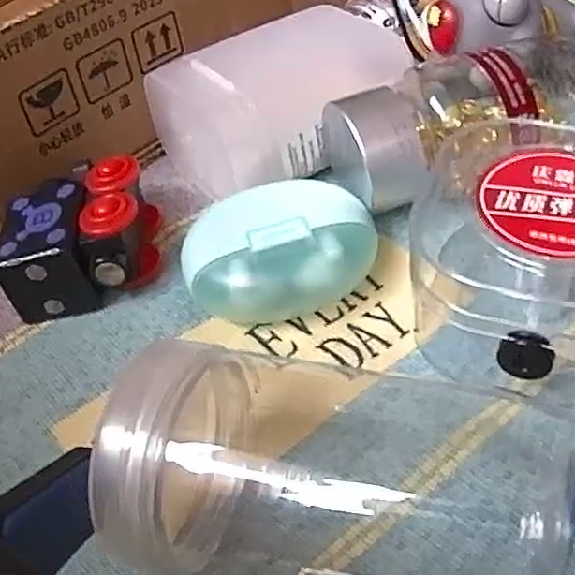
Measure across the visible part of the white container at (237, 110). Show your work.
Real span ≈ 9.8 cm
Opposite edges: (165, 147), (409, 52)
Apparent span = √((409 − 165)² + (147 − 52)²) = 262 px
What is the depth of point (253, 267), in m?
0.20
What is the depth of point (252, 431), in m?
0.12
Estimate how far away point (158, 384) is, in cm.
12.7
